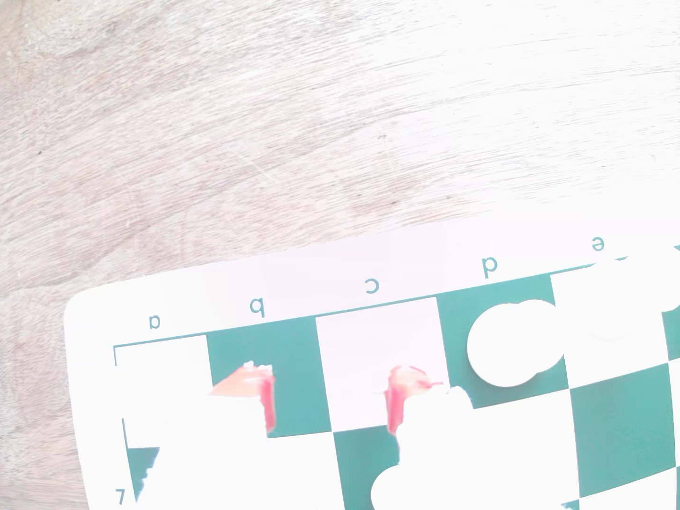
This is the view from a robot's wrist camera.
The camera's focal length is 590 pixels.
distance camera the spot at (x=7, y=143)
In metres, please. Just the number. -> 0.225
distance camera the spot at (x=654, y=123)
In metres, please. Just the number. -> 0.176
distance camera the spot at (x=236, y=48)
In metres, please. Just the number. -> 0.211
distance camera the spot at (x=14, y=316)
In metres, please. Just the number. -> 0.205
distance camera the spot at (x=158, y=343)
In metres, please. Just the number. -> 0.191
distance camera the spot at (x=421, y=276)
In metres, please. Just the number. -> 0.180
